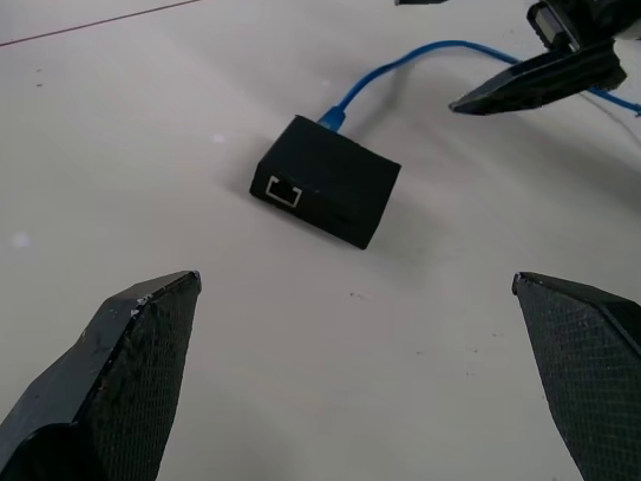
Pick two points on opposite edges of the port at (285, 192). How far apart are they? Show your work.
Physical size ≈ 1.4 cm
Endpoints: (268, 184), (298, 199)
Size in the image = √((298 - 268)² + (199 - 184)²) = 34 px
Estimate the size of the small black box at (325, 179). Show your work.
Physical size ≈ 5.3 cm
Endpoints: (268, 151), (384, 208)
Size in the image = √((384 - 268)² + (208 - 151)²) = 129 px
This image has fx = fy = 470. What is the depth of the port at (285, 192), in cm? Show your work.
Depth = focal length · physical size / size in the image = 470 · 1.4 / 34 = 19.4 cm
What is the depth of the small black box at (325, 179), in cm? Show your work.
Depth = focal length · physical size / size in the image = 470 · 5.3 / 129 = 19.3 cm
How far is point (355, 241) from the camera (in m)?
0.196
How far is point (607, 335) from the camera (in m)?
0.069
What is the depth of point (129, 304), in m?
0.074
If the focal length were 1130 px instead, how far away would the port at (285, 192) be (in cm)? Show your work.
Depth = focal length · physical size / size in the image = 1130 · 1.4 / 34 = 46.5 cm
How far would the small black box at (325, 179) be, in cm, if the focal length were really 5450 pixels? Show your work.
Depth = focal length · physical size / size in the image = 5450 · 5.3 / 129 = 223.9 cm
